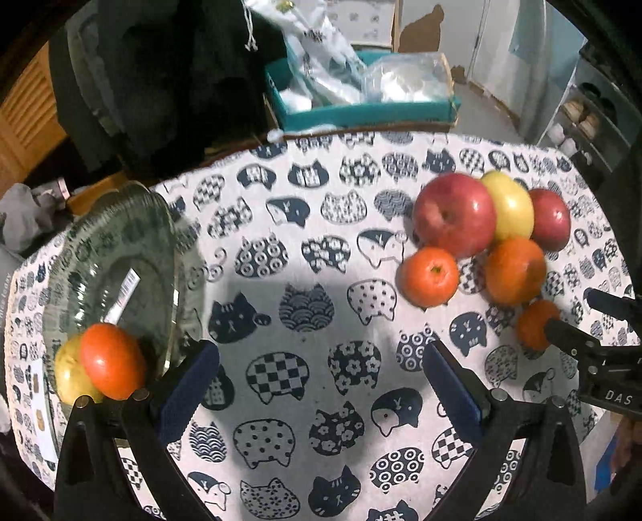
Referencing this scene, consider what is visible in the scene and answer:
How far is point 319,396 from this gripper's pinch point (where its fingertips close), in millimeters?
49

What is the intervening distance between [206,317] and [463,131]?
123.6 cm

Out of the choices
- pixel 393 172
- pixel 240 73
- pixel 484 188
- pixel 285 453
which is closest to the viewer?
pixel 285 453

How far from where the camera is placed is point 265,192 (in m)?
0.209

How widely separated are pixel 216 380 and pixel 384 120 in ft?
1.406

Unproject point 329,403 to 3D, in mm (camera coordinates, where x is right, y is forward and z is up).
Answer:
(7, 144, -87)

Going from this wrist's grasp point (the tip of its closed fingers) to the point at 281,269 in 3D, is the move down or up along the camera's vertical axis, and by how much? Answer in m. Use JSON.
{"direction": "up", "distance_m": 0.036}

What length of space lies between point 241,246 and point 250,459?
157 mm

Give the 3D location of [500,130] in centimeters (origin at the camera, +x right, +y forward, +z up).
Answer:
(98.2, 90.1, 75.8)

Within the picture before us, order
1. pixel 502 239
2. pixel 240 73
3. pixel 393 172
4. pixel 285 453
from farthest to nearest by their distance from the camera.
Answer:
pixel 240 73 > pixel 393 172 > pixel 502 239 > pixel 285 453

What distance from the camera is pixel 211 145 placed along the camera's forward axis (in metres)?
0.628

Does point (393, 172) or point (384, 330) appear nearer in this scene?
point (384, 330)

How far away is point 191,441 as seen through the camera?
5.46 inches

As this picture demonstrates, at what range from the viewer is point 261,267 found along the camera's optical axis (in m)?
0.177

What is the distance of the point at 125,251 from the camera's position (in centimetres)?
21.2

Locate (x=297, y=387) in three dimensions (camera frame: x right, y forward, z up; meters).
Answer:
(-0.014, 0.146, -0.075)

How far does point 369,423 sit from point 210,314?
138 millimetres

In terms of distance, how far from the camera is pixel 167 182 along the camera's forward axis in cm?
22.9

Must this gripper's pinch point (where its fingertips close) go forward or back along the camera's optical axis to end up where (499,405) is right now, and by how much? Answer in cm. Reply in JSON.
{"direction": "back", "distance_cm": 7.4}

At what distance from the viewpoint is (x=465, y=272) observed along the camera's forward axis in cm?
19.9

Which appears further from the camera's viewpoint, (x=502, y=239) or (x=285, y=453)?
(x=502, y=239)

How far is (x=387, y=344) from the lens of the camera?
0.169 meters

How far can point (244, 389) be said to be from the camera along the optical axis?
14.4 cm

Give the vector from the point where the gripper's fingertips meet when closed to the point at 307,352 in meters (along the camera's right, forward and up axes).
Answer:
(-0.008, 0.028, -0.020)

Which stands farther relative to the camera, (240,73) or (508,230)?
(240,73)

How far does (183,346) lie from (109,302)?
0.128 metres

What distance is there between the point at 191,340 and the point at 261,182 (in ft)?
0.492
